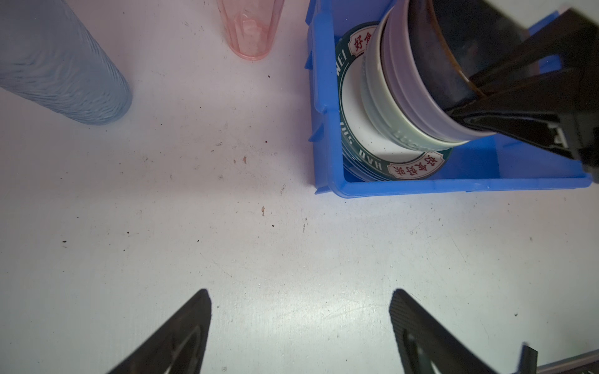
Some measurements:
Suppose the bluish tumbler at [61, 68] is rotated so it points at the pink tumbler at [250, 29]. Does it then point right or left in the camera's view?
right

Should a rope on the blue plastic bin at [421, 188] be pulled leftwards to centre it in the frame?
yes

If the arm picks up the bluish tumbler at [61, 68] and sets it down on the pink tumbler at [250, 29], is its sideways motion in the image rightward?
yes

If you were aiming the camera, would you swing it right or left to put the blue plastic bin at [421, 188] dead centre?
right

